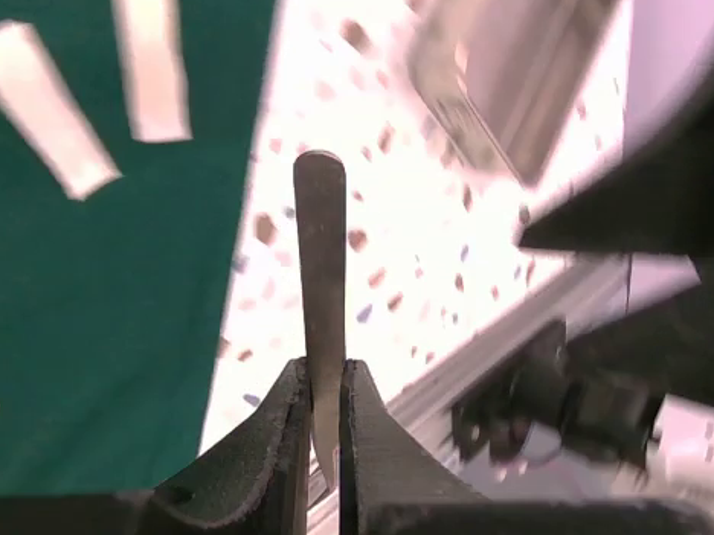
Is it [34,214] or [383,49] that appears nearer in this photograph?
[34,214]

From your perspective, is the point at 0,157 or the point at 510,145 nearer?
the point at 0,157

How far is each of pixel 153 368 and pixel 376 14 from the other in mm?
246

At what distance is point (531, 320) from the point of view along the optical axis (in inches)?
24.22

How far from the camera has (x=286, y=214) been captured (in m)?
0.349

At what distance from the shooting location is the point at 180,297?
307 mm

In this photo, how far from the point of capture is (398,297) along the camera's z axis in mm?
445

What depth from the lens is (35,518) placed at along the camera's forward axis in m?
0.033

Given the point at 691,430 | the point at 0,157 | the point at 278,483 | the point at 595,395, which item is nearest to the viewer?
the point at 278,483

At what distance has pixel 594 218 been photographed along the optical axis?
0.835 feet

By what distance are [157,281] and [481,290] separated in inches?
12.42

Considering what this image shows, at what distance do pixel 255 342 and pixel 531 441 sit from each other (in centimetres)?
42.2

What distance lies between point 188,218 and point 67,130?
0.234ft

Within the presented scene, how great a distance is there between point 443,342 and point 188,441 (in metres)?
0.243

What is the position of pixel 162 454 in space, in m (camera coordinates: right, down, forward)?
(-0.104, 0.101, 0.319)

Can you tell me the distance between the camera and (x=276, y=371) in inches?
14.61

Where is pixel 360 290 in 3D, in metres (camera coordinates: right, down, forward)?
(0.003, 0.016, 0.413)

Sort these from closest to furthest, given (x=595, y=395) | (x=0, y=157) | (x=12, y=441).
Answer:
(x=0, y=157) → (x=12, y=441) → (x=595, y=395)

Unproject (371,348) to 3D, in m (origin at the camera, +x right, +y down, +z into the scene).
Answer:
(0.011, 0.059, 0.435)

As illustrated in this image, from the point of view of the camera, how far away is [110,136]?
26.2 centimetres

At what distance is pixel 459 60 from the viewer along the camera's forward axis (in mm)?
370

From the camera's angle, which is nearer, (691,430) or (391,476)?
(391,476)

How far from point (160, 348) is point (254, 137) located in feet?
0.394
